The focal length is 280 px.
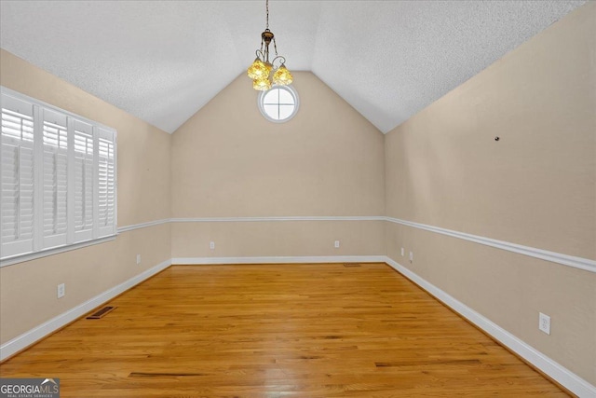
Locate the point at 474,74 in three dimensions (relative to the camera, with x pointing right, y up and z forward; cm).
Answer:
(166, 118, 266)

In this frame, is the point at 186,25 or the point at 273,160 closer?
the point at 186,25

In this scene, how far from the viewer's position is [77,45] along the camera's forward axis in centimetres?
246

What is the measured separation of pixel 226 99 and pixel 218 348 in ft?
13.5

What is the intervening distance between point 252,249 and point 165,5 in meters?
3.69

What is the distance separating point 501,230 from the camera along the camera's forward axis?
2.34 metres

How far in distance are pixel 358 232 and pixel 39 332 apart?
432cm

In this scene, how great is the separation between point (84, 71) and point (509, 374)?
4362mm

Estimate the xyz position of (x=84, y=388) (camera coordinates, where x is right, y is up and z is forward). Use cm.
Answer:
(-136, -120, 180)

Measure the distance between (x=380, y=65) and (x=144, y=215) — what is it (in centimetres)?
385

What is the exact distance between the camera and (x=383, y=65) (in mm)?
3381

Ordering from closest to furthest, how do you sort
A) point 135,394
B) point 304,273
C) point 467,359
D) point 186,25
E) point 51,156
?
point 135,394 < point 467,359 < point 51,156 < point 186,25 < point 304,273

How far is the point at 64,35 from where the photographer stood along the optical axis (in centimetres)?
232

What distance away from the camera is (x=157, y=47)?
10.1 feet

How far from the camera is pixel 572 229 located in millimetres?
1737

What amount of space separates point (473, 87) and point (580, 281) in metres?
1.84

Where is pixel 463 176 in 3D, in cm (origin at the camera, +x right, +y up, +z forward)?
(167, 23, 285)

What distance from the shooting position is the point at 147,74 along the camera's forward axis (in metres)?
3.32

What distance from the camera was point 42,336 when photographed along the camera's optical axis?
2.42 meters

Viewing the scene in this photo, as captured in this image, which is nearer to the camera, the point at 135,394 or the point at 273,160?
the point at 135,394

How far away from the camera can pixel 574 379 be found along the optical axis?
171 centimetres

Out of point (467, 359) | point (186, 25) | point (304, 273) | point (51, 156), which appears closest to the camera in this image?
point (467, 359)

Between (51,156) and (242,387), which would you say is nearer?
(242,387)
